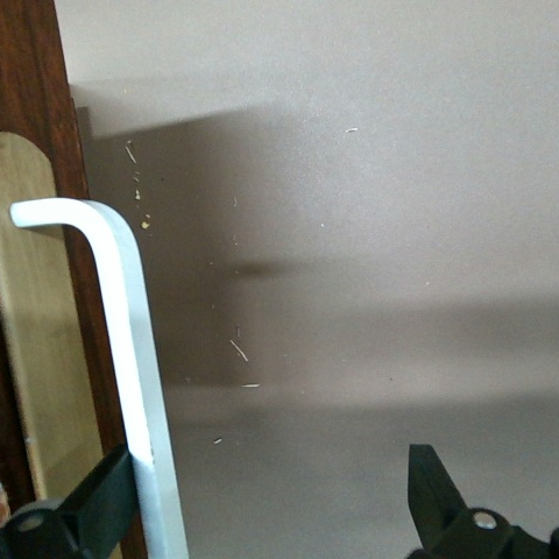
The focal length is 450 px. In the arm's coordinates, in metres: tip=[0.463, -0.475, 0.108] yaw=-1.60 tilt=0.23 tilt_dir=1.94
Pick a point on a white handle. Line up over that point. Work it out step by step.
White handle: pixel (134, 348)
Going straight down, the gripper lands at: (327, 354)
Offset right in the image ≈ -0.030 m
Offset up in the image ≈ 0.050 m
Image right, in the arm's axes = (cos(yaw), sin(yaw)) = (cos(-1.60), sin(-1.60)) = (-0.029, -1.000)
Image up, in the arm's axes = (-sin(yaw), cos(yaw)) = (1.000, -0.029)
Move = offset right * image right + offset up * image up = -0.030 * (-0.029, -1.000) + 0.050 * (1.000, -0.029) = (0.051, 0.029) m
Goal = tip + move = (0.463, -0.475) + (0.051, 0.029) = (0.514, -0.446) m
Length of the move = sqrt(0.051^2 + 0.029^2) = 0.059 m
Lined up before the move (within 0.02 m)? 0.059 >= 0.02, so no
